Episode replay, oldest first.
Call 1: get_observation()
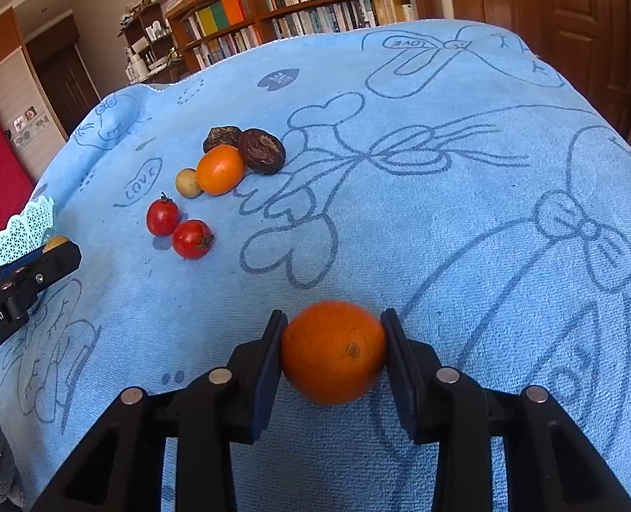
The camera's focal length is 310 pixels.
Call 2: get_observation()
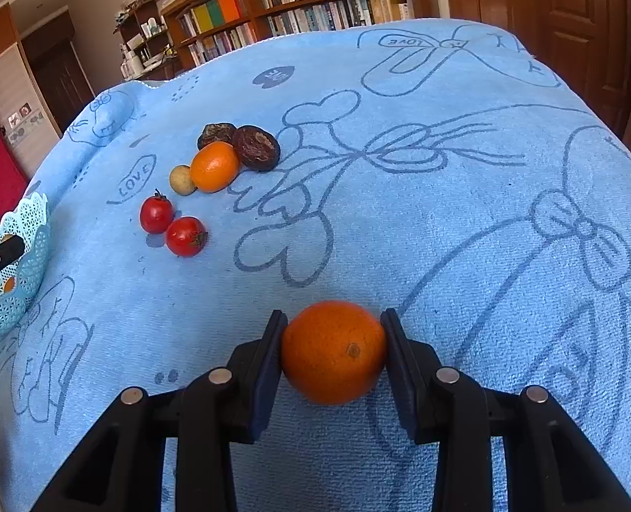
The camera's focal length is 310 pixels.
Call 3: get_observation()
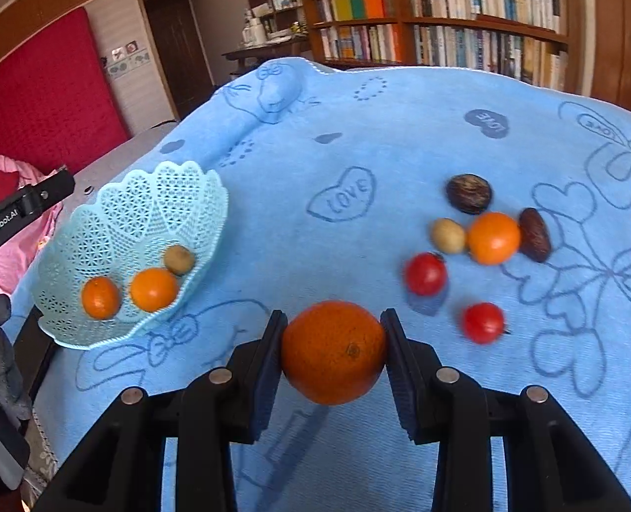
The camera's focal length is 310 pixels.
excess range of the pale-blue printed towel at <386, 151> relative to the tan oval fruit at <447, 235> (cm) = 11.2
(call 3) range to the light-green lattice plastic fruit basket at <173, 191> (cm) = 30.4
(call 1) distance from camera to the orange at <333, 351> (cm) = 9.6
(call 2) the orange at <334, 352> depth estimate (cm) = 9.5
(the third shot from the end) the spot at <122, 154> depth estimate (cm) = 38.4
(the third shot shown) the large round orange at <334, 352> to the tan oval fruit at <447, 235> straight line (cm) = 14.9
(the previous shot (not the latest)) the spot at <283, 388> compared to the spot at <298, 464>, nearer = spot at <298, 464>
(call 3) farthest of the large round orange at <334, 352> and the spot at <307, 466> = spot at <307, 466>
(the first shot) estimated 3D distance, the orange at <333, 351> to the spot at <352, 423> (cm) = 3.8
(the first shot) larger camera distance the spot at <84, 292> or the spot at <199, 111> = spot at <199, 111>
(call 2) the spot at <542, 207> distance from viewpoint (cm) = 13.8
